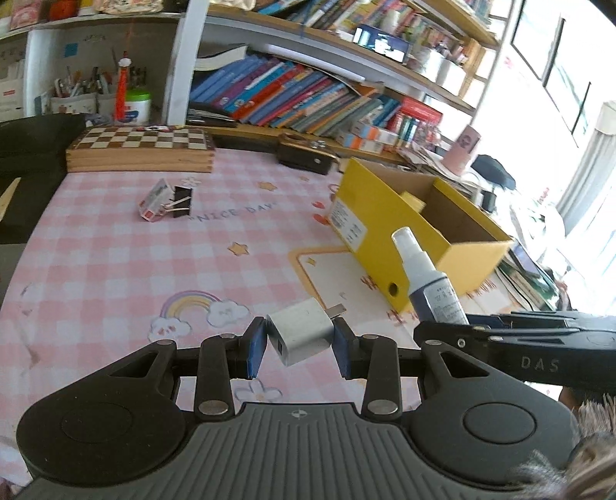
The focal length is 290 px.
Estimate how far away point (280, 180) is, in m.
0.564
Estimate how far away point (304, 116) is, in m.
0.738
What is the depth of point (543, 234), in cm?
178.4
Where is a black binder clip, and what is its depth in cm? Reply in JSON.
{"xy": [179, 202], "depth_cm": 36.8}
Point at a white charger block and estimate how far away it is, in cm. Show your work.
Location: (301, 333)
Edge pixels: (271, 343), (329, 316)
Size in the image = √((329 - 271)² + (343 - 316)²) = 64 px
Actual size ≈ 3.2 cm
Depth = focal length × actual size / size in the image = 290 × 3.2 / 64 = 14.5 cm
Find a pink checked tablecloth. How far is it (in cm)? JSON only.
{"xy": [116, 246], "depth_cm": 30.2}
